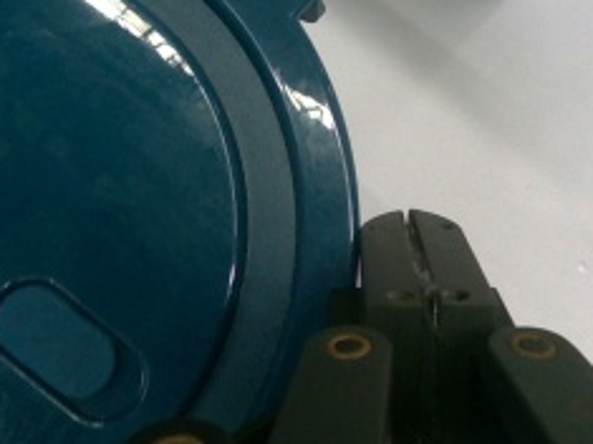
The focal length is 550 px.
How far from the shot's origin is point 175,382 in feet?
0.41

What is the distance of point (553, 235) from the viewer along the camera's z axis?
0.543 feet

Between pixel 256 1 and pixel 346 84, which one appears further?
pixel 346 84

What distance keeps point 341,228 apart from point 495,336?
5.2cm

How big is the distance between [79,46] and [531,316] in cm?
14.4

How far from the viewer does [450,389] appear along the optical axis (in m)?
0.08

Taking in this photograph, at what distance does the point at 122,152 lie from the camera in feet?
0.43

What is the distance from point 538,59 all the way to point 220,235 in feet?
0.40

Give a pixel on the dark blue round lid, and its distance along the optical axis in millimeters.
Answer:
(54, 215), 134 millimeters

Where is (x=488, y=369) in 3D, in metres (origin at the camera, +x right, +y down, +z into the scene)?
(0.025, 0.019, 0.068)

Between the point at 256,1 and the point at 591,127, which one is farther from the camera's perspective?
the point at 591,127

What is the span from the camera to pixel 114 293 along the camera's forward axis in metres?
0.13

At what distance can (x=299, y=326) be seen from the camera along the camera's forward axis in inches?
4.59

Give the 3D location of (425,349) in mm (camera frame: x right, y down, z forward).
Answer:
(19, 18, 78)

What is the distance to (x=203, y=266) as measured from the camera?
12.7 cm

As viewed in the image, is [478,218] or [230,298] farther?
[478,218]

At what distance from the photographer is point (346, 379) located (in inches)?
2.57
